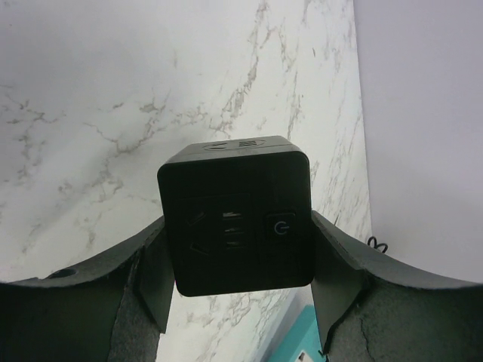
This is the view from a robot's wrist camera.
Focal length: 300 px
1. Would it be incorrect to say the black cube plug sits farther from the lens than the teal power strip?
Yes.
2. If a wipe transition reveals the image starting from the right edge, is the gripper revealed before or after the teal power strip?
After.
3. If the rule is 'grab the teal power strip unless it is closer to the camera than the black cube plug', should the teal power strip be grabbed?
Yes.
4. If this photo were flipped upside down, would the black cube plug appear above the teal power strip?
No.
